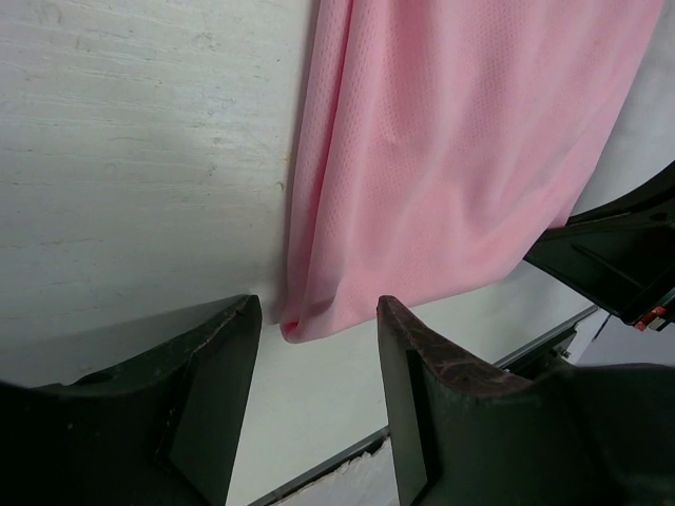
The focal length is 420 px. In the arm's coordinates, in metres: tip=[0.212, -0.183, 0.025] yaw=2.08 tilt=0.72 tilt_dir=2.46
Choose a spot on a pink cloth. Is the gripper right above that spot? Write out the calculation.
Pink cloth: pixel (460, 116)
Going straight down, the gripper lands at: (300, 291)
Offset right in the image ≈ 0.074 m
Offset up in the image ≈ 0.052 m
Image right, in the arm's axes = (cos(yaw), sin(yaw)) = (cos(2.08), sin(2.08)) = (-0.487, 0.873)
Image up, in the arm's axes = (-sin(yaw), cos(yaw)) = (-0.873, -0.487)
Move = offset right · image right + offset up · image up = 0.074 · (-0.487, 0.873) + 0.052 · (-0.873, -0.487) = (-0.081, 0.039) m
New position = tip + move = (0.212, -0.183) + (-0.081, 0.039) = (0.131, -0.144) m
Length of the move = √((-0.081)² + 0.039²) = 0.090 m
Lined up (within 0.02 m)? 0.090 ≥ 0.02, so no
